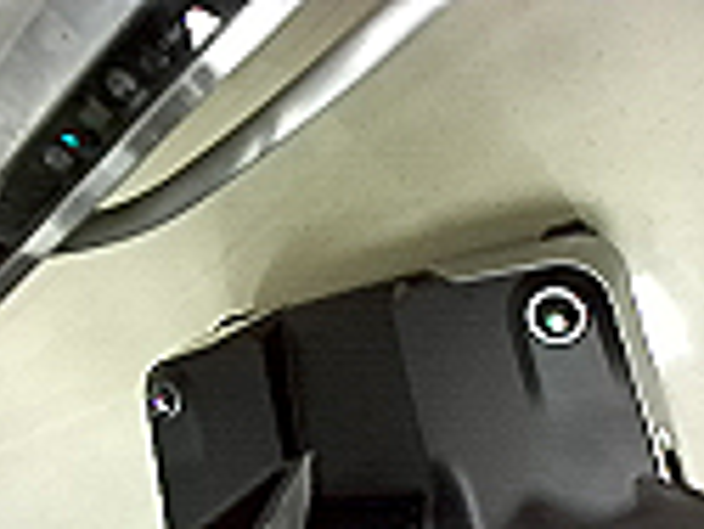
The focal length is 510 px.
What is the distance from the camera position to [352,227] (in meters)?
0.891

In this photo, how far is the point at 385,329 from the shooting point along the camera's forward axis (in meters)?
0.623

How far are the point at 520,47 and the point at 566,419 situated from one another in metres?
0.544

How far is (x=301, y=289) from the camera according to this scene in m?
0.950

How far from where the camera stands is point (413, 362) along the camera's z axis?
55.8 centimetres

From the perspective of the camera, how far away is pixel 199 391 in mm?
712

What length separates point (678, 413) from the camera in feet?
2.271

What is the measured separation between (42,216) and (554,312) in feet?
1.375

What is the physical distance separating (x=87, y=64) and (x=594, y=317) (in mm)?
443

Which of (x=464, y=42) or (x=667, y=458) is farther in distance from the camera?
(x=464, y=42)

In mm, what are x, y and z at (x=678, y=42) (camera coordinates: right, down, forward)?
(443, -303, 657)

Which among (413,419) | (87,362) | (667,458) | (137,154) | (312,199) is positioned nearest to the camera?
(137,154)

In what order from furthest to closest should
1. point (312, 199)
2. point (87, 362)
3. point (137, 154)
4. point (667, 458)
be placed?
point (87, 362), point (312, 199), point (667, 458), point (137, 154)

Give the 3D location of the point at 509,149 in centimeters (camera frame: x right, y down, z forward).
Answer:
(24.2, -17.7, 76.3)

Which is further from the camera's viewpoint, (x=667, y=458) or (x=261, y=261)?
(x=261, y=261)

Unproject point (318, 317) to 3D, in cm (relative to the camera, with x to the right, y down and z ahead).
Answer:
(-4.4, 7.1, 68.2)

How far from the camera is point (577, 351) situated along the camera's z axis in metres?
0.477

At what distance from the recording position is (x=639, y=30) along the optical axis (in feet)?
2.214

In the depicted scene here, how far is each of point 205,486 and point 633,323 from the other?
0.581 meters

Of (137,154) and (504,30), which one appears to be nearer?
(137,154)

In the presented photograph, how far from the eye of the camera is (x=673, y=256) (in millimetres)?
680

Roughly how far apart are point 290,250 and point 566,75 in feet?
1.785

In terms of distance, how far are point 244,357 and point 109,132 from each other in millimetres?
439
